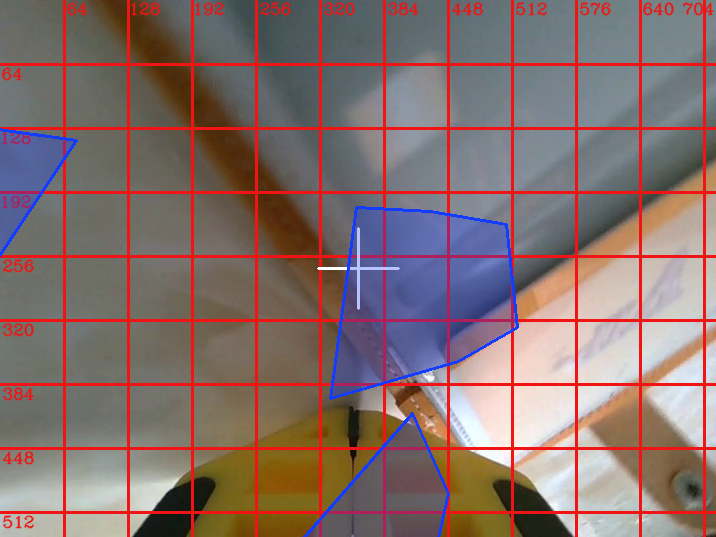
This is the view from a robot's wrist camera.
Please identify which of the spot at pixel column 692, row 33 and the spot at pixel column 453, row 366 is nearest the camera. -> spot at pixel column 692, row 33
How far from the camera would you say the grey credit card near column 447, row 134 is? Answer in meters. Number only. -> 0.063
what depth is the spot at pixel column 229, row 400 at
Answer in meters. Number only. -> 0.078
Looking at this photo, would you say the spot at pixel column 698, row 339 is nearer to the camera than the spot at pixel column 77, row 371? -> no
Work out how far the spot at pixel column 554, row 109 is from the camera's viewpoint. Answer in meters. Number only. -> 0.067
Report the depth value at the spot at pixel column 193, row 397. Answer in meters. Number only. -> 0.074
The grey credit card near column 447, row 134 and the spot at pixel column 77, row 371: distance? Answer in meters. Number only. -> 0.064
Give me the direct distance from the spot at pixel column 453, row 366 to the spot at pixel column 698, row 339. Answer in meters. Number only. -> 0.089
